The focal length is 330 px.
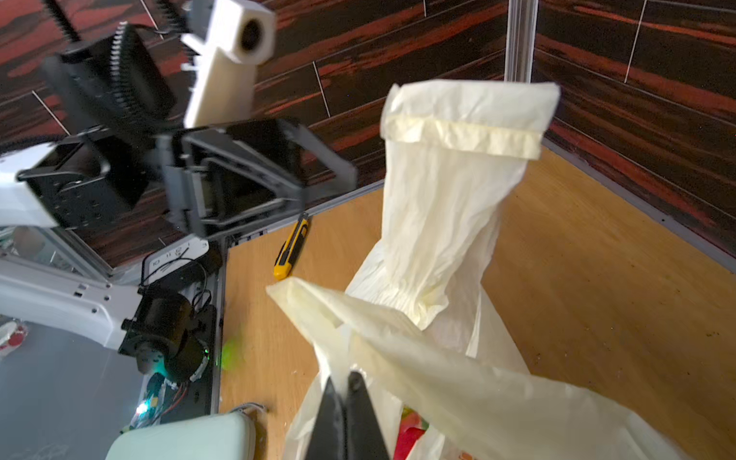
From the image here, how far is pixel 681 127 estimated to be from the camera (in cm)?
47.2

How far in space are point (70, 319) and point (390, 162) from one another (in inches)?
17.54

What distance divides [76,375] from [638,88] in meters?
1.014

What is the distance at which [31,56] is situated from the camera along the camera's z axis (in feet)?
1.484

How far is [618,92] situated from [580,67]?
82 mm

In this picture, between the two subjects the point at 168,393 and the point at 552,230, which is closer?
the point at 168,393

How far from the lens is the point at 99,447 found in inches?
18.27

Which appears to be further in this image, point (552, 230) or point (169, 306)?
point (552, 230)

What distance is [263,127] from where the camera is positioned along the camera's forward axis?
23.5cm

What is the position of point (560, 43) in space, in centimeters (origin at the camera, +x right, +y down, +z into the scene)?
(35.0, -32.4, 60.5)

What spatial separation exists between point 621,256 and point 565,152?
0.859 feet

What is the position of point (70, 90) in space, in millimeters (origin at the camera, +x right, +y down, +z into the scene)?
(-214, -93, 210)

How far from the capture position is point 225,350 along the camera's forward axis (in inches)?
20.88

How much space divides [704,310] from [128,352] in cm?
72.0

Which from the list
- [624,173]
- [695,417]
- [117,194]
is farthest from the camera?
[624,173]

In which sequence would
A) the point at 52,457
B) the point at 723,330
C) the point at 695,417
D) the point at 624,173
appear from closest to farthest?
the point at 695,417, the point at 723,330, the point at 52,457, the point at 624,173

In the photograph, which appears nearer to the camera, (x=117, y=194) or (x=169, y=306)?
(x=117, y=194)

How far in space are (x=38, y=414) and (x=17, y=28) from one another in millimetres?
573

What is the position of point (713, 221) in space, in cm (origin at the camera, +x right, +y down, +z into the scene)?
(47.3, -1.4, 48.7)

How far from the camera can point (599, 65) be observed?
0.549 metres

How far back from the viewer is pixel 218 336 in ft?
1.810

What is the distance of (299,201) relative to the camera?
0.599 feet

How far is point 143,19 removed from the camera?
469 millimetres
